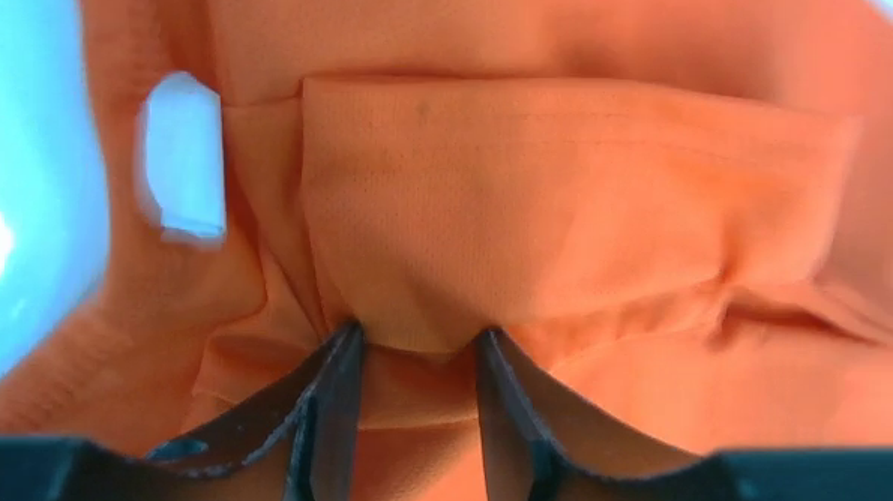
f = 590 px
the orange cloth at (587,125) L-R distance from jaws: Right 4.1 cm
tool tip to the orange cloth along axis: 3.3 cm
